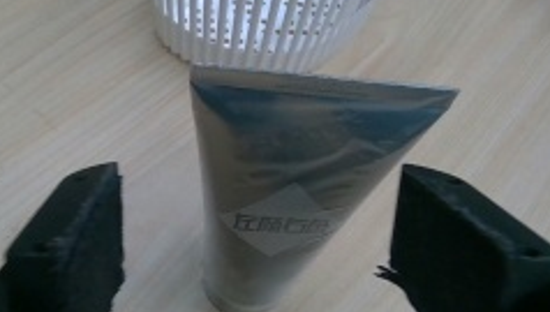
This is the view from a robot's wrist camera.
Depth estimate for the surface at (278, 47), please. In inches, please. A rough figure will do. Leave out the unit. 10
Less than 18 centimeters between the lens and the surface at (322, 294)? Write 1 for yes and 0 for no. 0
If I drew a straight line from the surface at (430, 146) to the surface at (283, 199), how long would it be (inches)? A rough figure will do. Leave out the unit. 7
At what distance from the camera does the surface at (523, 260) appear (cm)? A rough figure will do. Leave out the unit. 7
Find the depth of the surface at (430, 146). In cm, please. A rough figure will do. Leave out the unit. 30
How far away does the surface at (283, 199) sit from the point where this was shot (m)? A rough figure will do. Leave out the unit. 0.14
